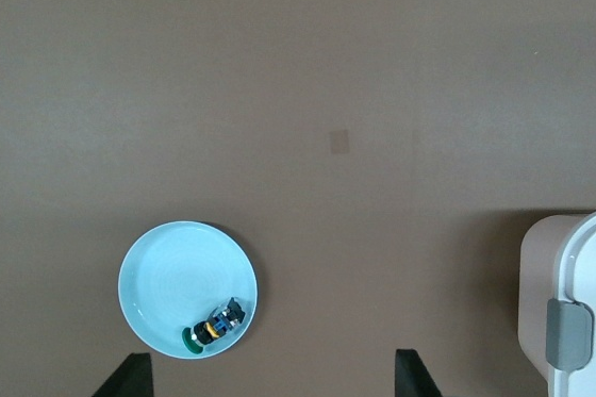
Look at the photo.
1. Euclidean distance to the gripper's fingertips: which is smaller, that of the blue plate at (188,287) or that of the box at (591,316)? Name the object. Format: JSON
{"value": "box"}
2. Please indicate whether the component is to the right or left of the gripper jaws in the image. Format: JSON
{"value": "left"}
